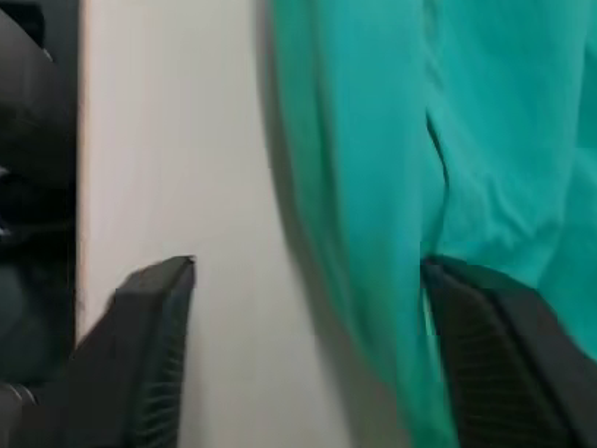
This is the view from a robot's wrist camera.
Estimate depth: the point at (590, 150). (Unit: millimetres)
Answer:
140 mm
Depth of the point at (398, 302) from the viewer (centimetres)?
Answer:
11.5 cm
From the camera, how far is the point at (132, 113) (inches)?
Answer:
5.5 in
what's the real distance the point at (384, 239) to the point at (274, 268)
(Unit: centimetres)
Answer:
2.9 cm
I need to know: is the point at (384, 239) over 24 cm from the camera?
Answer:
nope
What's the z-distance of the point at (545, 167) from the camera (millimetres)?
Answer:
132 mm
